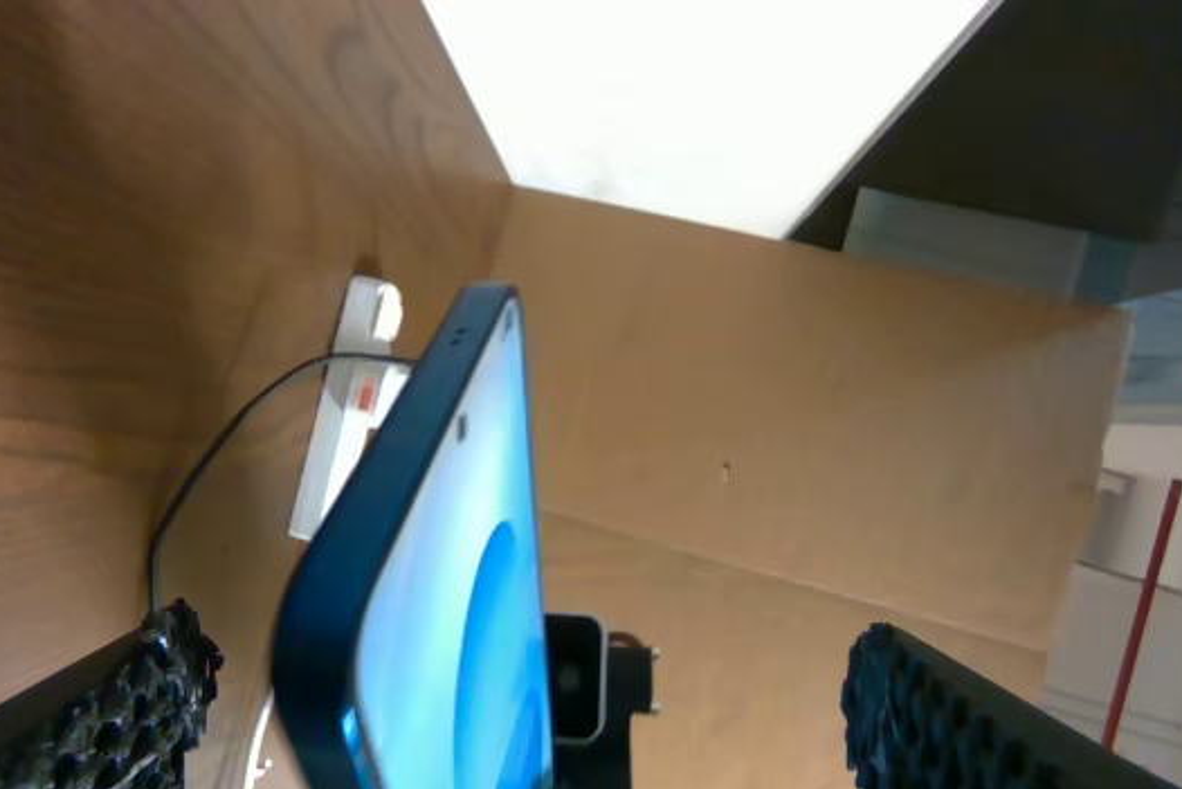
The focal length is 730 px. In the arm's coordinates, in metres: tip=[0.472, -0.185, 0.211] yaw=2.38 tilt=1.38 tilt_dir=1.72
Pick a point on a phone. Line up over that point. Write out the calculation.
Phone: at (407, 653)
Spot straight below the gripper: (464, 647)
Error right in the picture ≈ -0.004 m
Error up in the picture ≈ 0.023 m
Picture right, in the arm's axes = (cos(yaw), sin(yaw)) = (cos(2.38), sin(2.38)) = (-0.724, 0.690)
Picture up, in the arm's axes = (-sin(yaw), cos(yaw)) = (-0.690, -0.724)
Move = error right × picture right + error up × picture up = -0.004 × (-0.724, 0.690) + 0.023 × (-0.690, -0.724) = (-0.013, -0.019) m
Target = tip + move = (0.472, -0.185) + (-0.013, -0.019) = (0.459, -0.204) m
Distance to move = √((-0.013)² + (-0.019)²) = 0.023 m
Lined up before moving (within 0.02 m)? 0.023 ≥ 0.02, so no
